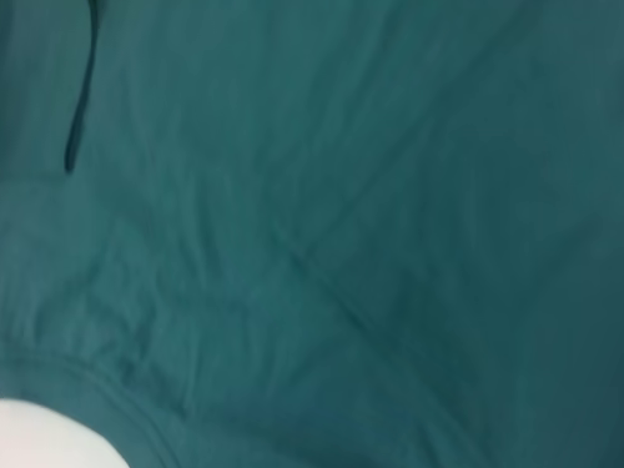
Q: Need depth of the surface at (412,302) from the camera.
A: 0.279 metres
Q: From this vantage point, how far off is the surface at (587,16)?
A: 0.265 metres
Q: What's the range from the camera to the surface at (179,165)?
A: 0.368 metres
